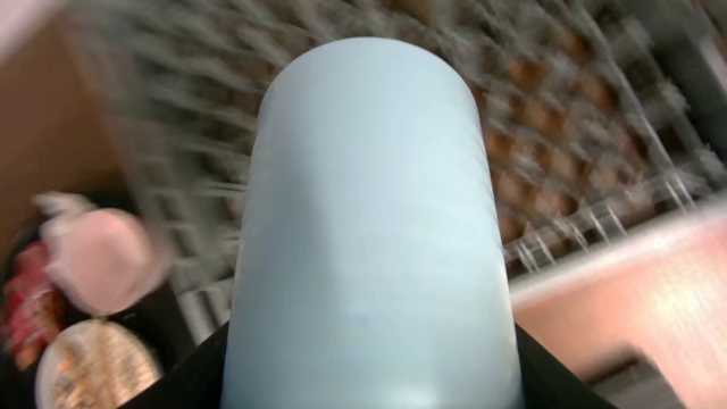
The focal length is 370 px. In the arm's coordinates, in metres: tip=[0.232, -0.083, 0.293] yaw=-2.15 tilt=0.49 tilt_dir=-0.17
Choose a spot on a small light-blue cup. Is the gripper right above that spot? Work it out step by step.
Small light-blue cup: pixel (370, 227)
Spot straight below the gripper: (359, 338)
Offset right in the image ≈ 0.008 m
Offset up in the image ≈ 0.030 m
Image right, in the arm's axes = (cos(yaw), sin(yaw)) = (cos(-2.15), sin(-2.15)) = (-0.547, -0.837)
Image up, in the arm's axes = (-sin(yaw), cos(yaw)) = (0.837, -0.547)
Move = offset right · image right + offset up · image up = 0.008 · (-0.547, -0.837) + 0.030 · (0.837, -0.547) = (0.021, -0.023) m
New position = tip + move = (0.232, -0.083) + (0.021, -0.023) = (0.253, -0.106) m
Distance to move = √(0.021² + (-0.023)²) = 0.031 m
Lined up (within 0.02 m)? 0.031 ≥ 0.02, so no
